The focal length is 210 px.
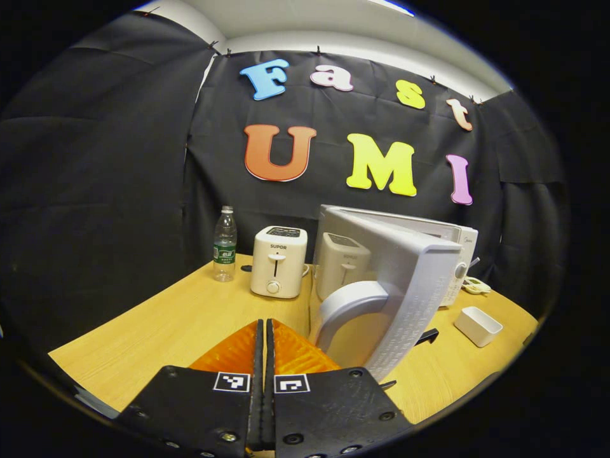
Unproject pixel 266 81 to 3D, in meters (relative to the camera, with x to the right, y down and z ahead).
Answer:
(-0.152, -0.845, 0.757)

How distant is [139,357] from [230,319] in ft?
0.639

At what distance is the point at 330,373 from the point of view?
6.4 cm

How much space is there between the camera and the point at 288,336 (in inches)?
4.21

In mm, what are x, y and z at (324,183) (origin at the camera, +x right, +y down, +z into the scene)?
(83, -210, 811)

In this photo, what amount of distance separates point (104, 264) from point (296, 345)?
748 millimetres

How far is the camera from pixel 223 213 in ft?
1.601

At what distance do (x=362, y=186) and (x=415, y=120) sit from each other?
55.6cm

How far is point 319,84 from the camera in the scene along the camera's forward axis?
77.8cm

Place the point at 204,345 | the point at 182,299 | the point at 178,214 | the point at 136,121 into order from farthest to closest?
the point at 178,214
the point at 136,121
the point at 182,299
the point at 204,345

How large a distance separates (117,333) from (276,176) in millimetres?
784

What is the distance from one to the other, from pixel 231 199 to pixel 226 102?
55.2cm

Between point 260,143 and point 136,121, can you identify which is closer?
point 136,121

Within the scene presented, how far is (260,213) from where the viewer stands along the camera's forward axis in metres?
0.807

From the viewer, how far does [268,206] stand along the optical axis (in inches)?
31.73

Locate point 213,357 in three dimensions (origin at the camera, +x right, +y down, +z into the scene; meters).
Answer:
(-0.043, 0.074, 0.075)

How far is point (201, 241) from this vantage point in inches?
31.87

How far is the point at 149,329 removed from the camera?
0.744ft

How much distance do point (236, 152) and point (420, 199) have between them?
2.765 feet

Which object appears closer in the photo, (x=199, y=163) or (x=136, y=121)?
(x=136, y=121)

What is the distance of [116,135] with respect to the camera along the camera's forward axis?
1.266ft

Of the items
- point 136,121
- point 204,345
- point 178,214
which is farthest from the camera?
point 178,214

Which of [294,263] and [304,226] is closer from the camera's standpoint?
[294,263]
